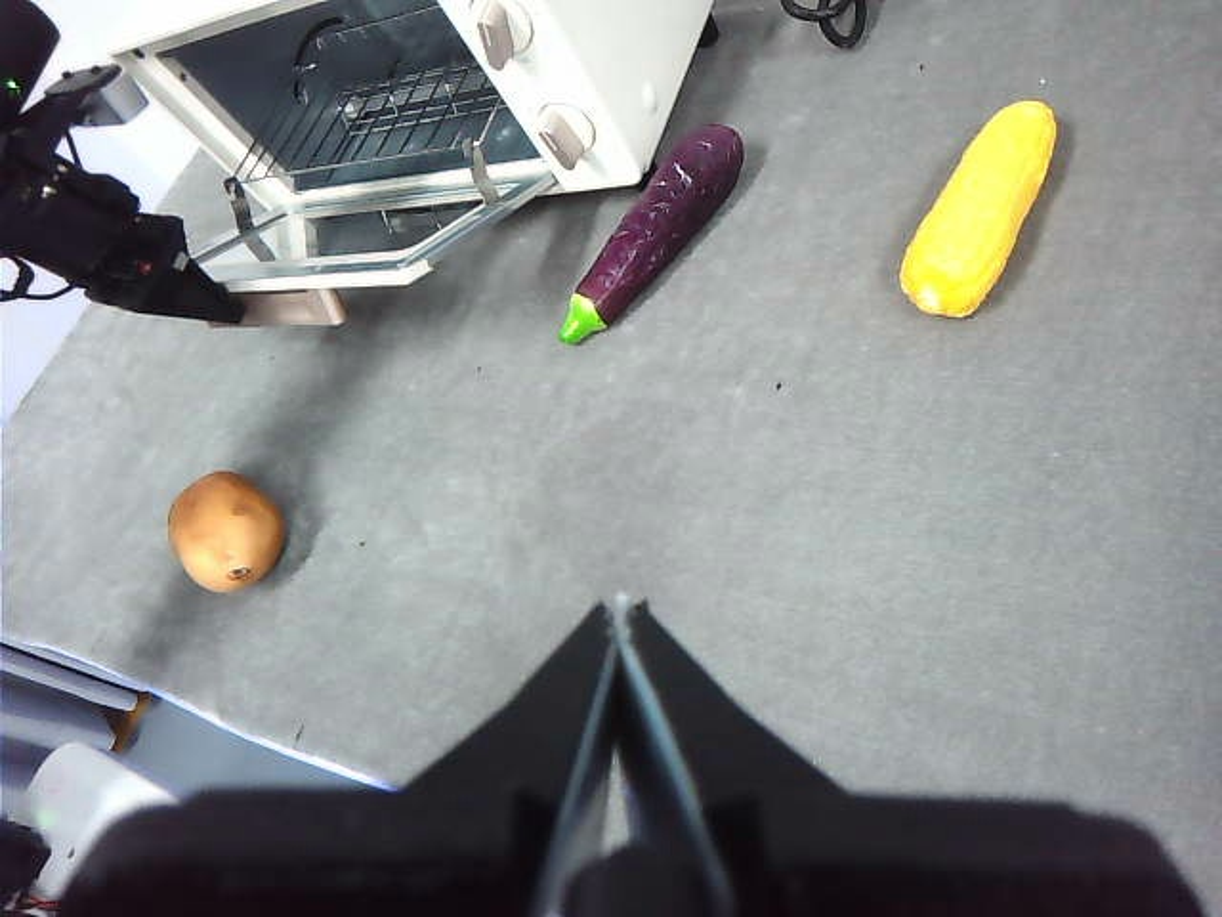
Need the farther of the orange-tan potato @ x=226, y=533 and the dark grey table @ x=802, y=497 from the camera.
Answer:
the orange-tan potato
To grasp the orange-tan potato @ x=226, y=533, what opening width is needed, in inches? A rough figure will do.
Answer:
3 in
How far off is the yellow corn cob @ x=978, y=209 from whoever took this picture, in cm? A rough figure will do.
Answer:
42 cm
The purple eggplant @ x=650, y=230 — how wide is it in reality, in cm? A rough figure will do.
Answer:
4 cm
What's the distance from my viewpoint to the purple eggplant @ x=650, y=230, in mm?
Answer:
525 mm
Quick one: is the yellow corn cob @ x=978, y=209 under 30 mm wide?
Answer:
no
